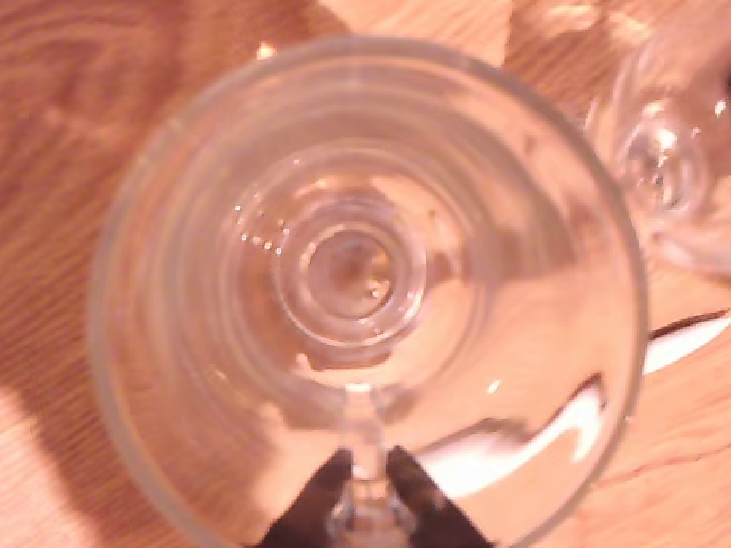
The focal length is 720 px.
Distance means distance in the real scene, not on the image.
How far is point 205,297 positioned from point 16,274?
1.83 inches

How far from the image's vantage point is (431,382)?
19.8cm

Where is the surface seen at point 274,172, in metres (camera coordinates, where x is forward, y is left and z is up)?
(0.191, 0.024, 0.027)

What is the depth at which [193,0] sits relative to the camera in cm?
18.5

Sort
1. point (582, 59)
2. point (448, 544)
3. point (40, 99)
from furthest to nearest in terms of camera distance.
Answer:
point (582, 59) → point (40, 99) → point (448, 544)

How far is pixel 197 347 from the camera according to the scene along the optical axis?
18.8cm

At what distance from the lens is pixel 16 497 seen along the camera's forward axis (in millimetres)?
181

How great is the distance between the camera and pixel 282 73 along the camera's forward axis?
19.1cm

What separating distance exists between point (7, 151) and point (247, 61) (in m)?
0.063

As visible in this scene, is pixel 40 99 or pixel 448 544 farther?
pixel 40 99

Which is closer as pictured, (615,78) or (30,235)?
(30,235)

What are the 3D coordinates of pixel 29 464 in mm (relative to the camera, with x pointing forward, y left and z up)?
(182, 87, -49)

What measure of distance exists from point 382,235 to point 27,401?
101 millimetres

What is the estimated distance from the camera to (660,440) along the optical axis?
22.2 centimetres

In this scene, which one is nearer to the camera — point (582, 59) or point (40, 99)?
point (40, 99)

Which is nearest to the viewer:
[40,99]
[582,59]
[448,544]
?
[448,544]

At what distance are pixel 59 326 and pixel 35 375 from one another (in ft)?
0.046

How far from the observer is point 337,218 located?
0.624 feet

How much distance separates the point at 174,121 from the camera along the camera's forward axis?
186 millimetres

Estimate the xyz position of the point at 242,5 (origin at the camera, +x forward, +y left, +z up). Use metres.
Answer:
(0.188, 0.031, 0.068)

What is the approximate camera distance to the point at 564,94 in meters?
0.207

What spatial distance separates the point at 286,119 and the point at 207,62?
0.079ft
